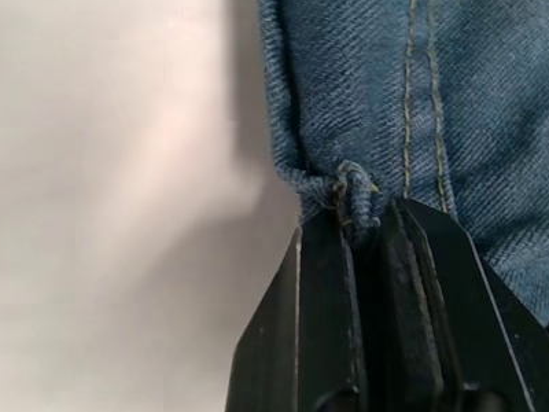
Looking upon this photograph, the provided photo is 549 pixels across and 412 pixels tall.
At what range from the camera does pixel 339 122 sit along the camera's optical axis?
88 millimetres

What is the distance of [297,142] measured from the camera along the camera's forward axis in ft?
0.304

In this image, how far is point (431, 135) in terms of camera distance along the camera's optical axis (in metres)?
0.095

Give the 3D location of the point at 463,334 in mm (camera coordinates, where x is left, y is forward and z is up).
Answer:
(-21, 59, -15)

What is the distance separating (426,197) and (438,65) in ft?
0.083

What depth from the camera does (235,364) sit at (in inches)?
2.58

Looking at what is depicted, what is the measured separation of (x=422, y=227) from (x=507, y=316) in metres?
0.018

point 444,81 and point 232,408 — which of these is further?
point 444,81

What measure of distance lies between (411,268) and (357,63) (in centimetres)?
3.8

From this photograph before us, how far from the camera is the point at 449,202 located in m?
0.094

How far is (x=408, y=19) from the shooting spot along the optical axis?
0.092 m

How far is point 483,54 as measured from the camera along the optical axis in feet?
0.321

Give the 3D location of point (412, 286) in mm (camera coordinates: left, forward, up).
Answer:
(-18, 67, -10)

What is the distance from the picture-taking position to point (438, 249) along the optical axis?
70mm

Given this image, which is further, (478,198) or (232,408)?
(478,198)

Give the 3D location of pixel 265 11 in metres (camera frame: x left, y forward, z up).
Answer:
(0.001, 0.094, 0.034)

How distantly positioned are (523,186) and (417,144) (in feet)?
0.076

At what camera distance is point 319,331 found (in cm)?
6.1
